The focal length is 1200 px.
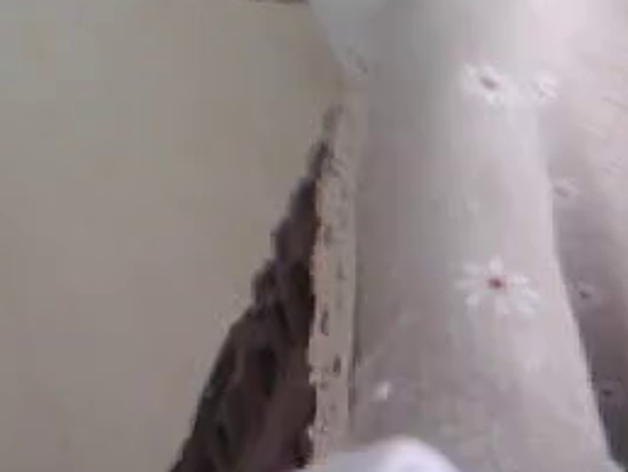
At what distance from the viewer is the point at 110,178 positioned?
28.97 inches

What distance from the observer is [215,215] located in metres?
0.749

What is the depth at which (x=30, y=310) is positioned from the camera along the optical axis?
0.636 meters

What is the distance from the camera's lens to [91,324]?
644 mm

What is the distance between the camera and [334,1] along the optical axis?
0.931m

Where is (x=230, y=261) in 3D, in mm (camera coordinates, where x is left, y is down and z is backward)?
(51, 16, -723)

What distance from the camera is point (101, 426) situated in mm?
596

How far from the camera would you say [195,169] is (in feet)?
2.542

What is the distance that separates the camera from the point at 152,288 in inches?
26.82

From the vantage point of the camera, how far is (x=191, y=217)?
0.738 metres
